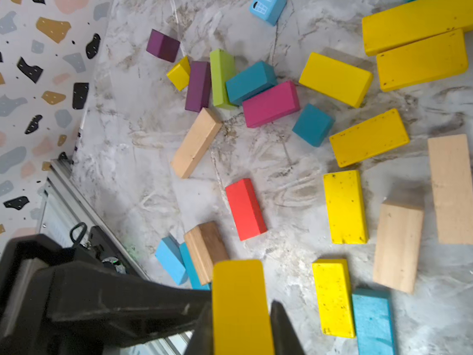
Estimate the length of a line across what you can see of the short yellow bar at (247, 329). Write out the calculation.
Actual size ≈ 1.4 cm
Endpoints: (213, 333), (270, 328)
Apparent size = sqrt((270 - 213)^2 + (333 - 328)^2) = 57 px
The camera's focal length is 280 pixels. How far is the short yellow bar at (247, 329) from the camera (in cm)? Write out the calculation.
Depth = focal length * actual size / apparent size = 280 * 1.4 / 57 = 6.9 cm
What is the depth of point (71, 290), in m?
0.106
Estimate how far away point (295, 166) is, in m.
0.294
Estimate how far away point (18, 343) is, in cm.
9.5
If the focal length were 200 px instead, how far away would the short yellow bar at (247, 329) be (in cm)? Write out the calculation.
Depth = focal length * actual size / apparent size = 200 * 1.4 / 57 = 4.9 cm
